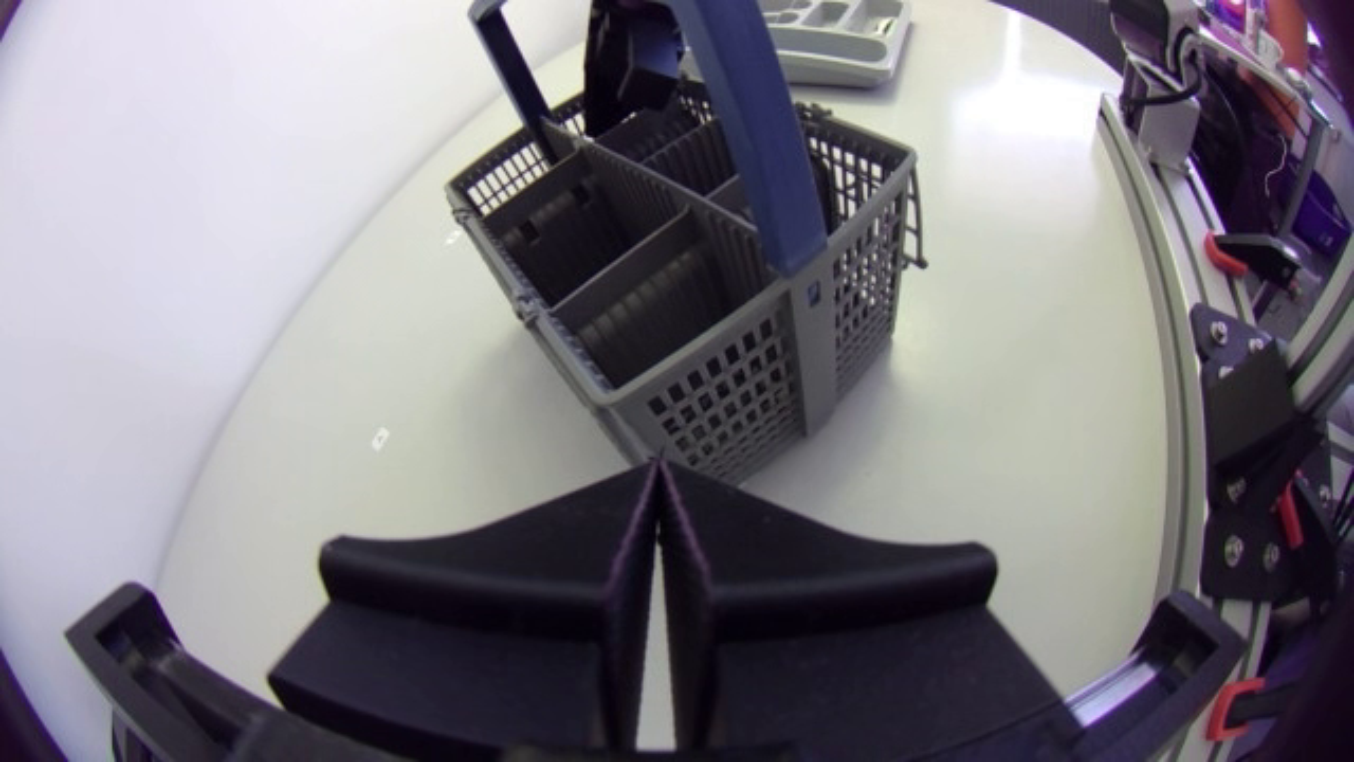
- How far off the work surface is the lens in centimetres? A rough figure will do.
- 23 cm
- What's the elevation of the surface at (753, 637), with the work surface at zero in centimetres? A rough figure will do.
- 18 cm
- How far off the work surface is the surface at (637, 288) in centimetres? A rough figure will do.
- 8 cm
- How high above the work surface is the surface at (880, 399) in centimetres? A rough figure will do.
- 0 cm
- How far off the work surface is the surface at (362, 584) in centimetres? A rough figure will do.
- 19 cm
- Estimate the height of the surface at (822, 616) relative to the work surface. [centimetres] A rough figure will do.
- 18 cm
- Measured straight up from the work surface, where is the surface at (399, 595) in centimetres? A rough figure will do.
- 19 cm
